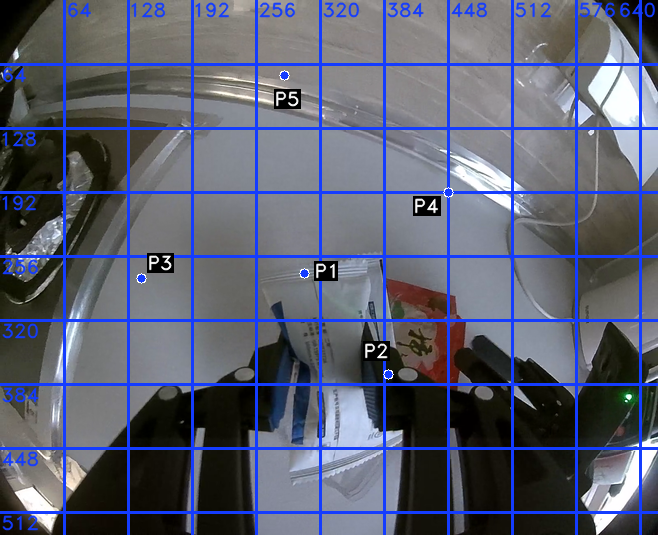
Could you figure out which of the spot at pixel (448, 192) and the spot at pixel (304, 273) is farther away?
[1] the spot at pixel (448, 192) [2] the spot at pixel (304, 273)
[1] the spot at pixel (448, 192)
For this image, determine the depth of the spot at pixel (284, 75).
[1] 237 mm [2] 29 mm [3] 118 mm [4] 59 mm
[1] 237 mm
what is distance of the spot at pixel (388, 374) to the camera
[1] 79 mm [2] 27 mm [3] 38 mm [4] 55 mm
[1] 79 mm
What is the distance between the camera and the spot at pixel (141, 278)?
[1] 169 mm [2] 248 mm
[1] 169 mm
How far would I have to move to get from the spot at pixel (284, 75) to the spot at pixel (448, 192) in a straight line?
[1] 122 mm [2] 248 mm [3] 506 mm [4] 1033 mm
[2] 248 mm
